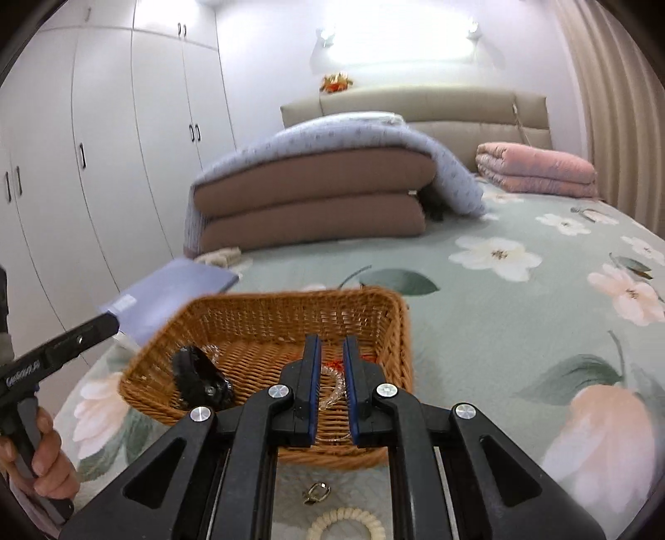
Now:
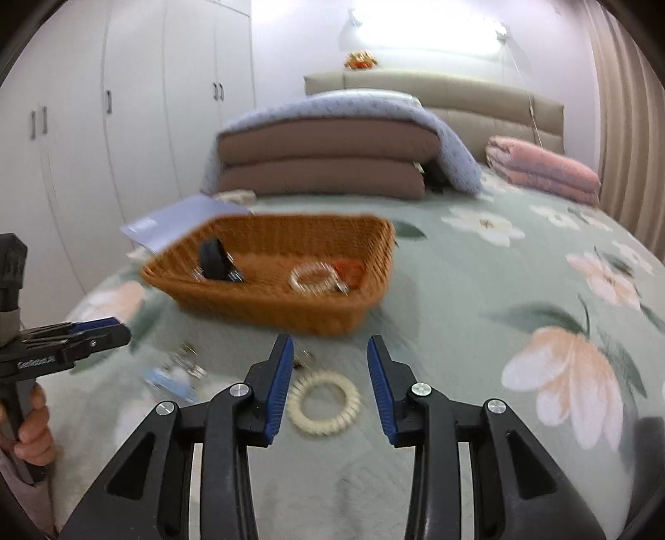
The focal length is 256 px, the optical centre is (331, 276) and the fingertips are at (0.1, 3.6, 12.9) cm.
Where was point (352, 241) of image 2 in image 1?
[356, 321]
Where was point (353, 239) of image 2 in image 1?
[357, 318]
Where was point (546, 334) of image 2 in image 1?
[583, 398]
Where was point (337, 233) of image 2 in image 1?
[336, 312]
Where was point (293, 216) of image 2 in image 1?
[282, 294]
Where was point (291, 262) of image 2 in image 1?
[288, 353]
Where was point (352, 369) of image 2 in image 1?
[373, 497]
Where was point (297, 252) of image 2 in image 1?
[292, 339]
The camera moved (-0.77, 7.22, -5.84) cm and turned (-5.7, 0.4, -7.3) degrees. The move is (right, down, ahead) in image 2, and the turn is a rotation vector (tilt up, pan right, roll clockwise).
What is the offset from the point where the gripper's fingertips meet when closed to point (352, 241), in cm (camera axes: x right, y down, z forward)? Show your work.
Same point in image 1: (356, 321)
Lens distortion: small
With the camera's turn undone = (356, 321) rotated by (5.7, -0.4, 7.3) degrees = (350, 298)
Parallax in y = 298 − 241 = 57 px
Pixels from centre = 298 − 276 = 22 px
Depth = (focal length × move down − pixels from centre × move ahead) / parallax = (256 × 7.22 − 22 × (-5.84)) / 57 = (1848.32 − (-128.48)) / 57 = 1976.8 / 57 = 34.7 cm
Right of the camera = (x − centre x) × depth / focal length = (352 − 331) × 34.7 / 256 = 2.8 cm
Down from the camera = (y − centre y) × depth / focal length = (241 − 276) × 34.7 / 256 = -4.7 cm
From the fingertips = (right, down, depth) − fingertips = (2.8, -4.7, 34.7) − (0.1, 3.6, 12.9) = (2.7, -8.3, 21.8) cm
Between the fingers? no
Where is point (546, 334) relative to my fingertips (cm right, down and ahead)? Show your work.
Same point in image 1: (583, 398)
Lens distortion: too large to triangulate
Estimated depth ≈ 20.7 cm
Right of the camera ≈ 24.3 cm
Down from the camera ≈ 6.5 cm
From the fingertips = (right, down, depth) − fingertips = (24.3, 6.5, 20.7) − (0.1, 3.6, 12.9) = (24.2, 2.9, 7.8) cm
Between the fingers? no
